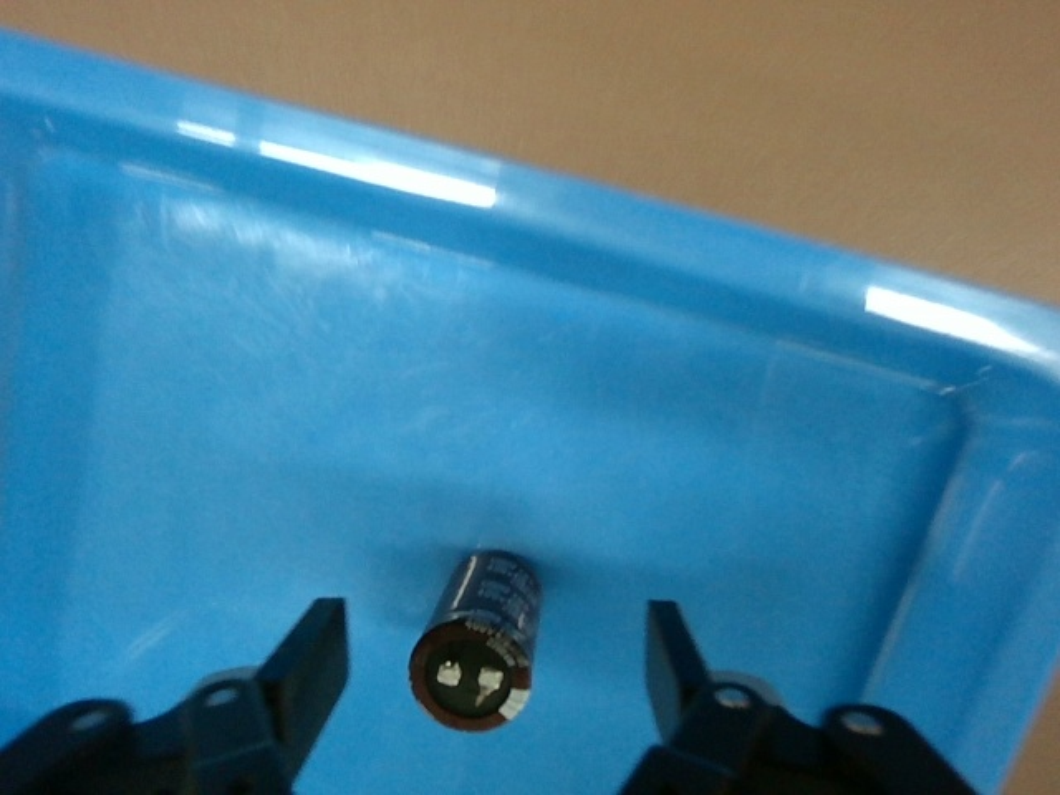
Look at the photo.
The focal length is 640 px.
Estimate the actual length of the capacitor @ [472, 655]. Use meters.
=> 0.051 m
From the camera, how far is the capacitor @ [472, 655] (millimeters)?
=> 153 mm
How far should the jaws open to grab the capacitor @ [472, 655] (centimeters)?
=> 2.7 cm
